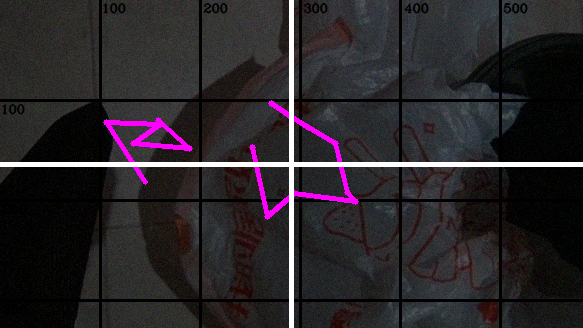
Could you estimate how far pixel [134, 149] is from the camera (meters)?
Around 0.607 metres.

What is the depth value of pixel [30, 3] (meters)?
0.576 metres or so.

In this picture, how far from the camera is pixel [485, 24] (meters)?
It's about 0.613 metres away.

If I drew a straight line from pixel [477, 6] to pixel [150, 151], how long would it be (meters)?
That's roughly 0.364 metres.

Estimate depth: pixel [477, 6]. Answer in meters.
The camera is 0.608 metres from pixel [477, 6].

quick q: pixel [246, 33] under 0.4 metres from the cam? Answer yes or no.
No.

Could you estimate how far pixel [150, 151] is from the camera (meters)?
I'd say 0.612 metres.

